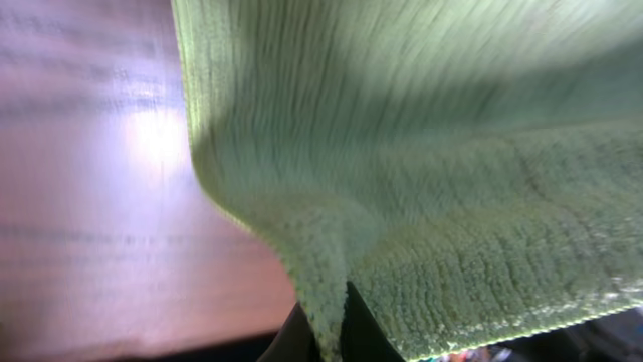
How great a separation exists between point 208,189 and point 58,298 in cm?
9.4

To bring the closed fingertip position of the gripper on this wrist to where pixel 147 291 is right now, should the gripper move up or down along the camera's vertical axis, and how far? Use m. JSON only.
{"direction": "down", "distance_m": 0.022}

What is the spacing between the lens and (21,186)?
0.105m

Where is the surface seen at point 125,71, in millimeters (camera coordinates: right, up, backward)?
(-56, 31, -91)

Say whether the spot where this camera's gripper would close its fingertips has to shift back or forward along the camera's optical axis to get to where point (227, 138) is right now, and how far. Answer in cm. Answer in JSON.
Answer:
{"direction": "forward", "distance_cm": 2.0}

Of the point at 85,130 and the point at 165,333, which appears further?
the point at 165,333

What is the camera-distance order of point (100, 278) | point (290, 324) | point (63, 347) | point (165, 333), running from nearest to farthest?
point (290, 324), point (100, 278), point (63, 347), point (165, 333)

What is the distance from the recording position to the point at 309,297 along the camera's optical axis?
0.258ft

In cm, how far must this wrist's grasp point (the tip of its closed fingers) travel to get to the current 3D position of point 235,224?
7.1

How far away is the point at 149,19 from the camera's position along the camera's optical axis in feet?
0.277

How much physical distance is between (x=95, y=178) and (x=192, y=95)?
4.7 cm

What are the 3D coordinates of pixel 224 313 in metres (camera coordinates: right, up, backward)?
(-0.064, -0.085, -0.210)

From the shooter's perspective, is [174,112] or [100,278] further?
[100,278]

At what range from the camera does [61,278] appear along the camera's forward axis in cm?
13.9

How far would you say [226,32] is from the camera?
0.305ft

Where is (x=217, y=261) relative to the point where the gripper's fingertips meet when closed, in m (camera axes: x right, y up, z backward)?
(-0.054, -0.008, -0.073)

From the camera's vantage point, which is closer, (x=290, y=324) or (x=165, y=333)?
(x=290, y=324)

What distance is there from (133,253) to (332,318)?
11.4 cm

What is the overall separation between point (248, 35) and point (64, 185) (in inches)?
3.17

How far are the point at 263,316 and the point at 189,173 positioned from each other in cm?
14.6

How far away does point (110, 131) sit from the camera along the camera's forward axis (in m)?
0.102

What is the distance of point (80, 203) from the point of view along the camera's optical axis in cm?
11.6

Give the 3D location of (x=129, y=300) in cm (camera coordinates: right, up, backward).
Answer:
(-10.0, -6.1, -16.6)

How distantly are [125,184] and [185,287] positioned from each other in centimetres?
8.0

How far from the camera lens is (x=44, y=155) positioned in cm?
10.0

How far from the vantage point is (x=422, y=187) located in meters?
0.139

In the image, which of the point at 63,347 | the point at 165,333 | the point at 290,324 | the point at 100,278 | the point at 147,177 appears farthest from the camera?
the point at 165,333
